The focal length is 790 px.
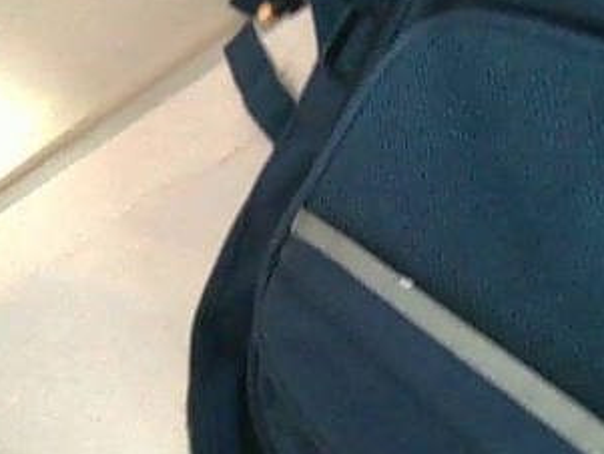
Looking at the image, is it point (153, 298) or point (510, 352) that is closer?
point (510, 352)

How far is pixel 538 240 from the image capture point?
238 millimetres

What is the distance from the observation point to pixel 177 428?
39.8 cm

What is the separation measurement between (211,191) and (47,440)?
179mm

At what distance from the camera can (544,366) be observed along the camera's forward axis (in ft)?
0.737

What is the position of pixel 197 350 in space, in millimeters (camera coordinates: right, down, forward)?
(-41, 49, 308)

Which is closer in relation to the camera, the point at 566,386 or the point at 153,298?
the point at 566,386

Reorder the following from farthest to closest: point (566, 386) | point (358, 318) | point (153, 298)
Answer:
1. point (153, 298)
2. point (358, 318)
3. point (566, 386)

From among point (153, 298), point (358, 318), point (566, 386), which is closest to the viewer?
point (566, 386)

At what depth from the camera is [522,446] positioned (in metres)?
0.218

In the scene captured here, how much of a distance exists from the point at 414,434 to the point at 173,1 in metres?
0.333

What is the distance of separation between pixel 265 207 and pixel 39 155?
1.073 feet

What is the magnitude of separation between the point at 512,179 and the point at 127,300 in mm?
275

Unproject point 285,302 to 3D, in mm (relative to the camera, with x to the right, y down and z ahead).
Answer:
(-6, 28, 288)

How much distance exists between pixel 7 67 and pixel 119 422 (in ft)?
0.802

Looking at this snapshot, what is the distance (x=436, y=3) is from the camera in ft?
0.987

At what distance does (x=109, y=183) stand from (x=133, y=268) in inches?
2.87

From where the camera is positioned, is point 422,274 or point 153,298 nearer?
point 422,274

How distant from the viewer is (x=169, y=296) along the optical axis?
1.430ft

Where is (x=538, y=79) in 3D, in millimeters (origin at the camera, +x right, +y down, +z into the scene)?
(76, -47, 253)

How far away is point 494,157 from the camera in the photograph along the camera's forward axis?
0.255 meters

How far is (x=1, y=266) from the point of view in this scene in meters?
0.564

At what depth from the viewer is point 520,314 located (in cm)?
23.5
